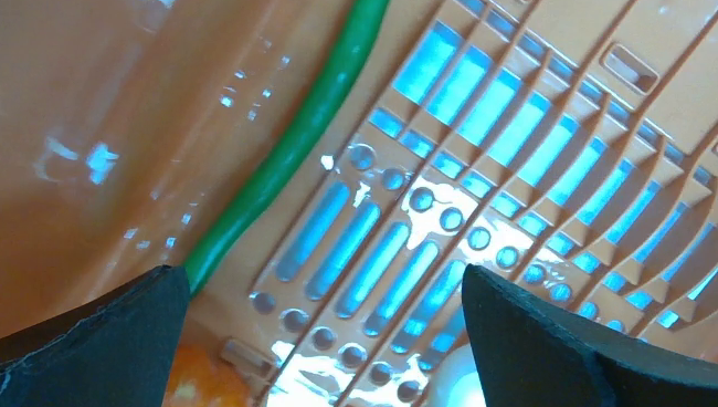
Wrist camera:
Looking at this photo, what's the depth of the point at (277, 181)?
20.0 cm

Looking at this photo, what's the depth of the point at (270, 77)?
19.6 cm

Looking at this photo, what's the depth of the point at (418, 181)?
21.2 cm

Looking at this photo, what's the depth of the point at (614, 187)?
22.0 cm

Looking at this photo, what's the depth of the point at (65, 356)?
7.8 cm

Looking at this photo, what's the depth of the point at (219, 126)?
19.5 cm

